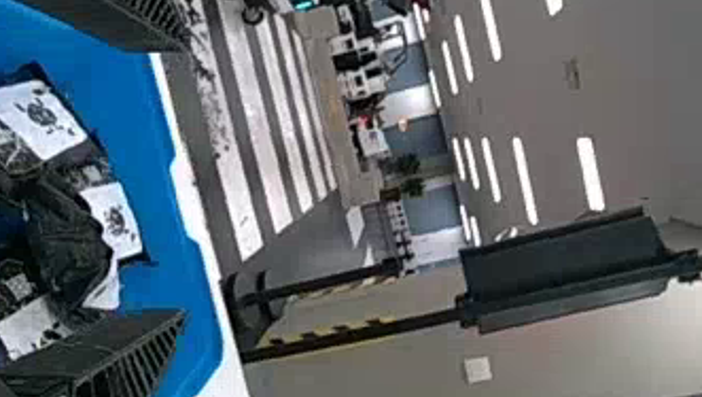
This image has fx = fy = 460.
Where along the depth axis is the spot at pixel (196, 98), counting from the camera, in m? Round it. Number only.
2.54

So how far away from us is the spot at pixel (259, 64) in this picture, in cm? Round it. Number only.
397

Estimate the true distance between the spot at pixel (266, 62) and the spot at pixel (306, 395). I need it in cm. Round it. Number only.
292

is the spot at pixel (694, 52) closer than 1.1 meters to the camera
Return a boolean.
false

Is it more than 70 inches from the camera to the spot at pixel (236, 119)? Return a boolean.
true

